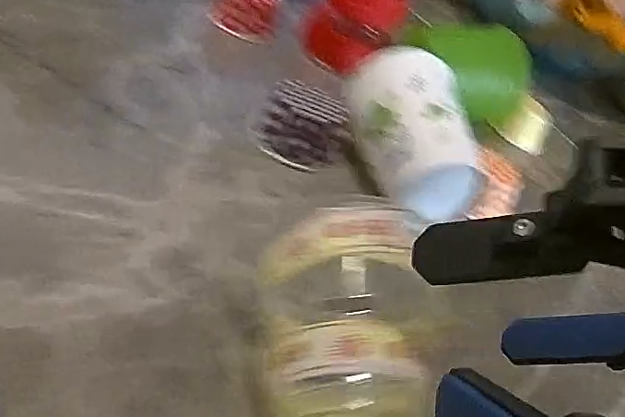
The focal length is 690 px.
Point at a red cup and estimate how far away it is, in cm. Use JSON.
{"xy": [359, 14], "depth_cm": 45.2}
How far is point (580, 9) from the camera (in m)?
0.587
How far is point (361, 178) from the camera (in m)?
0.378
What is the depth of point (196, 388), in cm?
24.1
